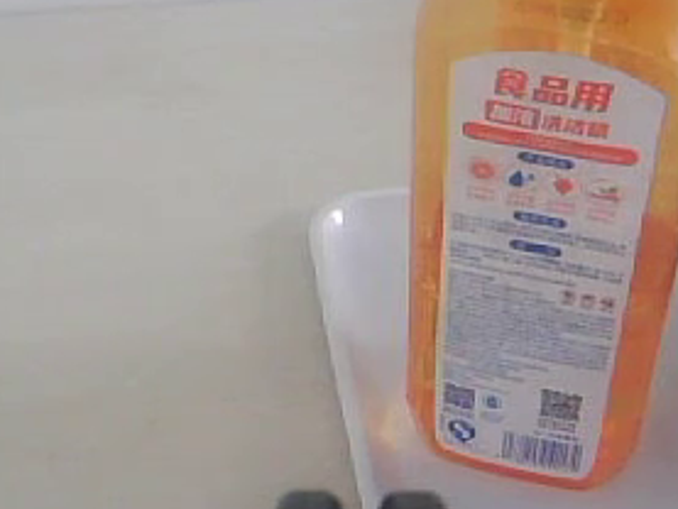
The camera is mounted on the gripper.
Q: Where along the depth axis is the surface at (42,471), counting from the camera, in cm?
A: I'd say 46.7 cm.
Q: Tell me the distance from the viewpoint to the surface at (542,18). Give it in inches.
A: Estimated at 13.2 in.
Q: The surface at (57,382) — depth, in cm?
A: The camera is 50.2 cm from the surface at (57,382).
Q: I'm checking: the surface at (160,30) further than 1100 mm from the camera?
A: Nope.
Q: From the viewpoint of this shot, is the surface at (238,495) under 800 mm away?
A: Yep.
